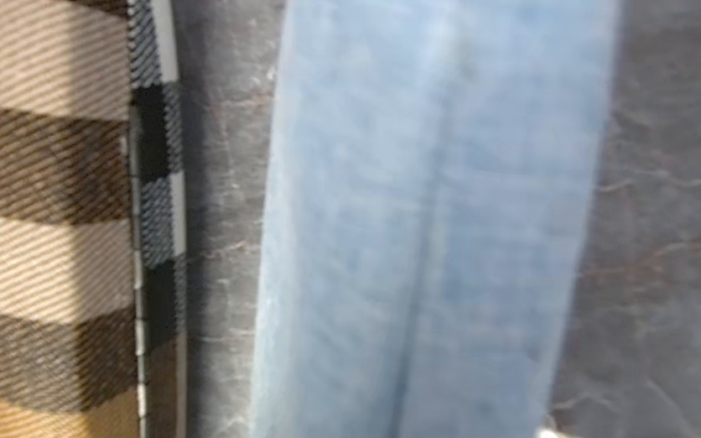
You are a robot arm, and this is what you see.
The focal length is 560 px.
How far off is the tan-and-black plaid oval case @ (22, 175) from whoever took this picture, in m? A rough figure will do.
About 0.09m.
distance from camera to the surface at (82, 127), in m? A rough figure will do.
About 0.09m.
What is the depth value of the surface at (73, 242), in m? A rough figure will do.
It's roughly 0.09m from the lens.
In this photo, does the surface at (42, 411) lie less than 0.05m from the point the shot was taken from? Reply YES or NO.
NO
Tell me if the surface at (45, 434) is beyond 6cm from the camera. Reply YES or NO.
YES
